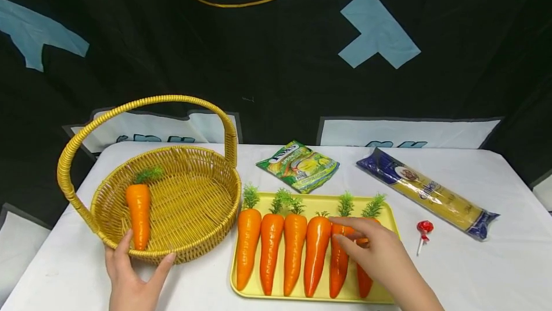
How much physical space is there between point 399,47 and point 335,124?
0.752 feet

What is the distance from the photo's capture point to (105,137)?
68.1cm

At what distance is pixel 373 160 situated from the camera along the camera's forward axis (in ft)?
2.148

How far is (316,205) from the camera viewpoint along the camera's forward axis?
546mm

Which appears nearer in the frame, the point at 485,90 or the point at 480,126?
the point at 485,90

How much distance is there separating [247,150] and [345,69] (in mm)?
330

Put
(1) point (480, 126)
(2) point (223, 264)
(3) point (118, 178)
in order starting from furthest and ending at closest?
(1) point (480, 126), (3) point (118, 178), (2) point (223, 264)

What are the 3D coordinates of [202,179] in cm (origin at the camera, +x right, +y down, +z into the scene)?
(-16.0, 5.8, 61.9)

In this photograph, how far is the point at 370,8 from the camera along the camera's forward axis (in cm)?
44.6

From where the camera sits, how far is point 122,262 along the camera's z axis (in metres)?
0.400

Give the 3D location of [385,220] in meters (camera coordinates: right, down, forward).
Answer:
(0.217, 0.144, 0.556)

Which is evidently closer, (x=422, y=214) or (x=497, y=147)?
(x=422, y=214)

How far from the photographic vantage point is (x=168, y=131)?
0.688 metres

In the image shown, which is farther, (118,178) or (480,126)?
(480,126)

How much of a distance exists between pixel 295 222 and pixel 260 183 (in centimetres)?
14.8

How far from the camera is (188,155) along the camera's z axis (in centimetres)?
60.4

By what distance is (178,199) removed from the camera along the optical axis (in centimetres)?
57.7

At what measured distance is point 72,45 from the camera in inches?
18.84

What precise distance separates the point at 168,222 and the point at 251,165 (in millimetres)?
227

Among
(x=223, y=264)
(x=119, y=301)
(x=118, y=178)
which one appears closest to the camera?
(x=119, y=301)

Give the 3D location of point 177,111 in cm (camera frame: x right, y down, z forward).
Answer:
(-21.2, -10.7, 61.2)

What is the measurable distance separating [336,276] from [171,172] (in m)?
0.404

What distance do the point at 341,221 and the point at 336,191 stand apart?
0.206 meters
